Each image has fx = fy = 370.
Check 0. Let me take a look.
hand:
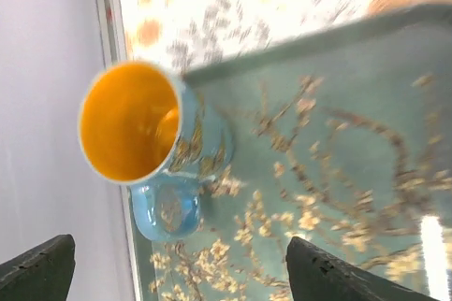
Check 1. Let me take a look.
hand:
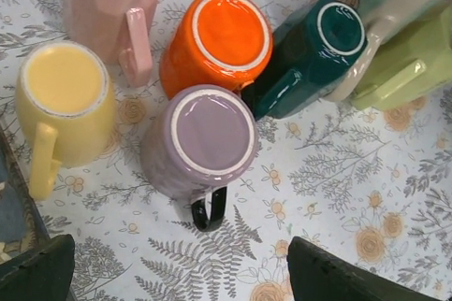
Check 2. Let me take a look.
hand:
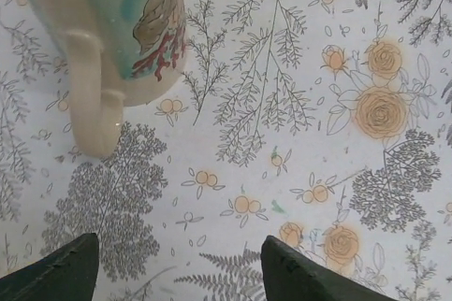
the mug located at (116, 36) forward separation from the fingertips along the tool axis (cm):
9.3
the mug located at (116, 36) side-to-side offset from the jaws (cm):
left 3.1
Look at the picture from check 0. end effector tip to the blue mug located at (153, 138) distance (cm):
21.0
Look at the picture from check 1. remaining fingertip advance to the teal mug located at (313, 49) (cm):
20.7
